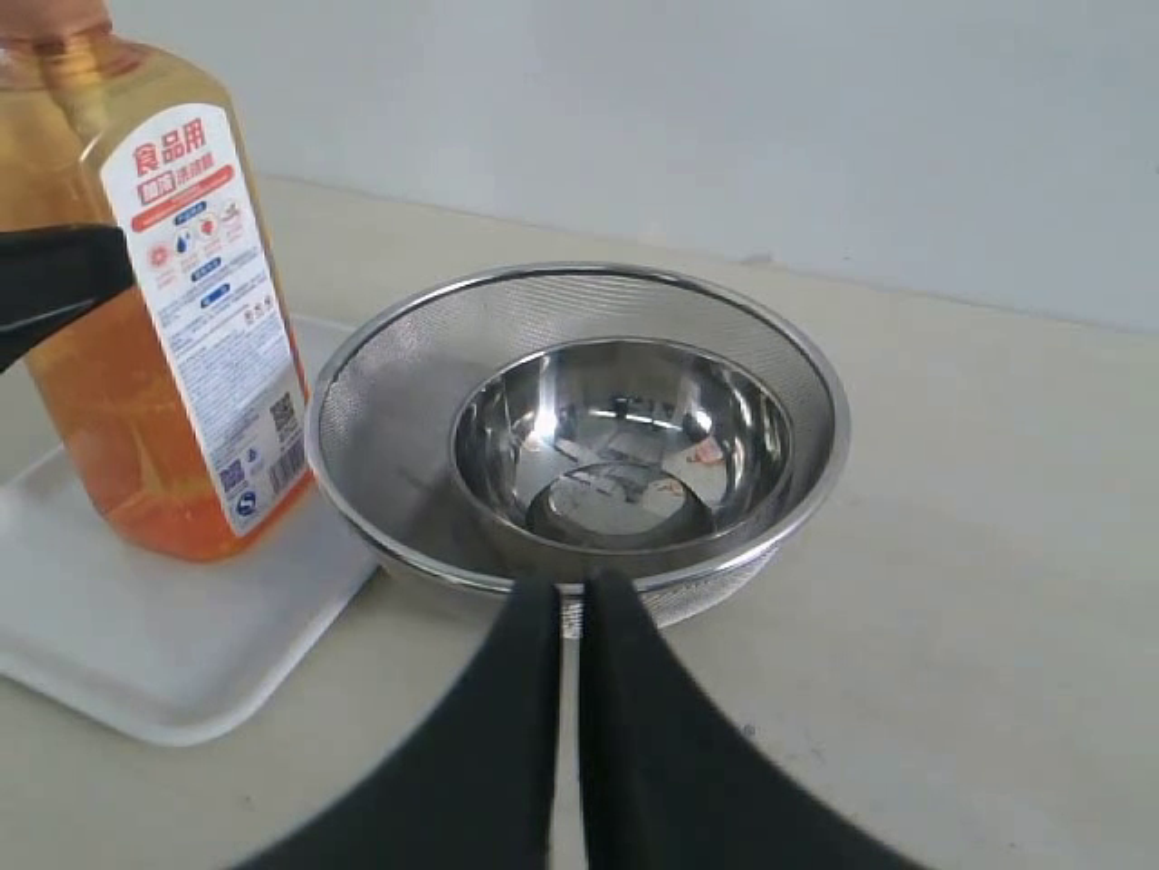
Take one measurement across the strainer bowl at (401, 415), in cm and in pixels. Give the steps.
True span: about 20.5 cm
Edges: (336, 353), (806, 517)
Span in pixels = sqrt((806 - 336)^2 + (517 - 353)^2) = 498 px
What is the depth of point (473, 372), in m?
0.440
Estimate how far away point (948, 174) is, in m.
0.552
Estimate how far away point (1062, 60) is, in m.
0.494
